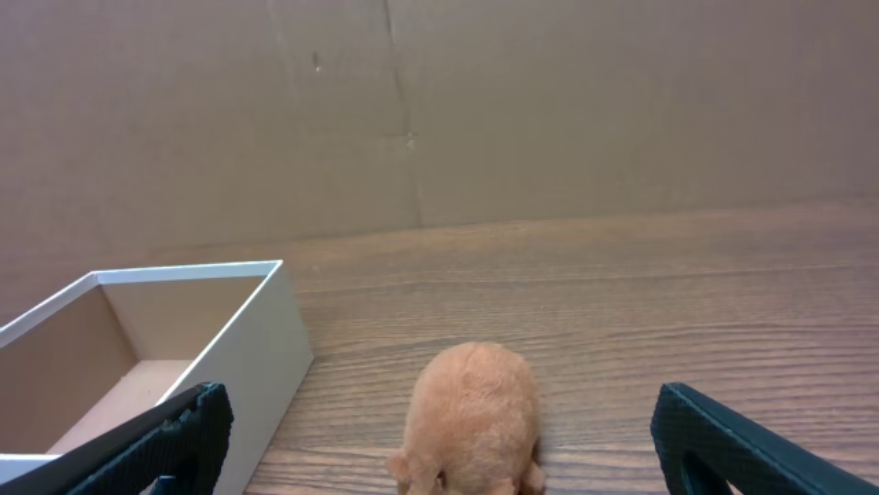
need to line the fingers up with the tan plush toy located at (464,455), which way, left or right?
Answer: right
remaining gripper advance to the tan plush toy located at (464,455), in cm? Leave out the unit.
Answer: 8.3
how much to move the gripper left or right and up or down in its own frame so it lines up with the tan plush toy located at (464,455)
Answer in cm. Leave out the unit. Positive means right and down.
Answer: 1.4, 11.2
